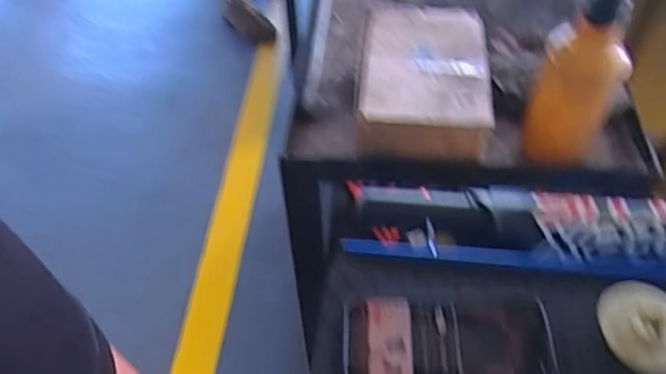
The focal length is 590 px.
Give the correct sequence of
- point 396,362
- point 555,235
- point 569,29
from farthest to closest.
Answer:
point 569,29 > point 555,235 > point 396,362

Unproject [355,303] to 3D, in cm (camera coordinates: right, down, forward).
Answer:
(1.7, 8.9, 44.1)

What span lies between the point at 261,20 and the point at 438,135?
67.39 inches

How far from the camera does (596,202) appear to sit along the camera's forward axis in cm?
53.5

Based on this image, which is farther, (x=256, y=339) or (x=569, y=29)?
(x=256, y=339)

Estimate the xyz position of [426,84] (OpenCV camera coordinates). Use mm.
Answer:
(115, -125, 717)

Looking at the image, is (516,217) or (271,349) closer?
(516,217)

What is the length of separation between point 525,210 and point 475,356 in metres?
0.18

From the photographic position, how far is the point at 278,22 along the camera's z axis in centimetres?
222.2

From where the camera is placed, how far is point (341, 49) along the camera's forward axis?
35.44 inches

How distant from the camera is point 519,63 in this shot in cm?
88.4

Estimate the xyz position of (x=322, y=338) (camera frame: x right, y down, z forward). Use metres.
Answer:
(-0.008, 0.114, 0.439)

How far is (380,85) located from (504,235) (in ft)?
0.85

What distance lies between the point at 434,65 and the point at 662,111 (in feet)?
3.25

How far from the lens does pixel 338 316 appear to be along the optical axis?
1.452 feet

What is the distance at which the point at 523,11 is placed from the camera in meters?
1.00

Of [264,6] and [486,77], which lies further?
[264,6]

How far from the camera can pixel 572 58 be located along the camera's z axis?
2.060ft

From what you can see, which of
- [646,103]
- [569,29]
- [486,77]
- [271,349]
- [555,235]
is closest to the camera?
[555,235]

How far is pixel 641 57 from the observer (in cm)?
137.9

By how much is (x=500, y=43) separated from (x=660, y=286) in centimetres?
54.9

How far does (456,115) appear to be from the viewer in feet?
2.23

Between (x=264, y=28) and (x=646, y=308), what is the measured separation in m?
2.07
